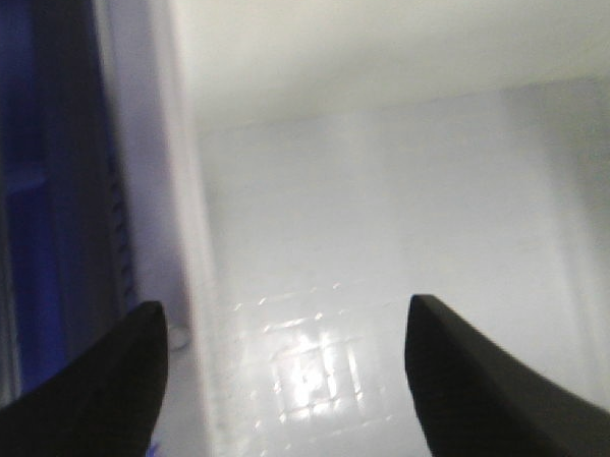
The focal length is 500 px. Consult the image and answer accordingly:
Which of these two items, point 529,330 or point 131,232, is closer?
point 131,232

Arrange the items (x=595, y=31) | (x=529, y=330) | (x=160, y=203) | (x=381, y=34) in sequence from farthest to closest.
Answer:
(x=529, y=330), (x=595, y=31), (x=381, y=34), (x=160, y=203)

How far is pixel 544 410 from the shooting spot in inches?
2.96

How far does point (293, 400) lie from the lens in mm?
336

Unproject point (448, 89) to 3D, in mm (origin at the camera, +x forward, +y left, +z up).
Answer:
(367, -104, 102)

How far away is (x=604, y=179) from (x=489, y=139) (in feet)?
0.332

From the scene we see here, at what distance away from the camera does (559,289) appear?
39.0 centimetres

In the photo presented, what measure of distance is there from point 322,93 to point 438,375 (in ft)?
0.816

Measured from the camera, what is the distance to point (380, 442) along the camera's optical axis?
1.123 ft

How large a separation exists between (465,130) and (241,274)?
20.3cm

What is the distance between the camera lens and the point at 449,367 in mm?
97

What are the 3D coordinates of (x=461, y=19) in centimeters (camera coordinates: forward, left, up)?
(26.8, -8.3, 11.1)

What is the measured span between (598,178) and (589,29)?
133 mm

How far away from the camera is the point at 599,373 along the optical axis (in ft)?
1.261

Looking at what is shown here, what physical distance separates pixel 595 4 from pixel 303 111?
0.182 m

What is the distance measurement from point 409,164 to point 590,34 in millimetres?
140

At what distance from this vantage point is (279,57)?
26.0 centimetres

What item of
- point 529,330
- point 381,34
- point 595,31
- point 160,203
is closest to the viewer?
point 160,203

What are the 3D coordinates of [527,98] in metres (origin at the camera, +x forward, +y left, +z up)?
(0.401, -0.175, 0.103)

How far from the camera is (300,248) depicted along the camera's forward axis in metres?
0.352

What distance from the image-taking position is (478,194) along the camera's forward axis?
0.387 meters
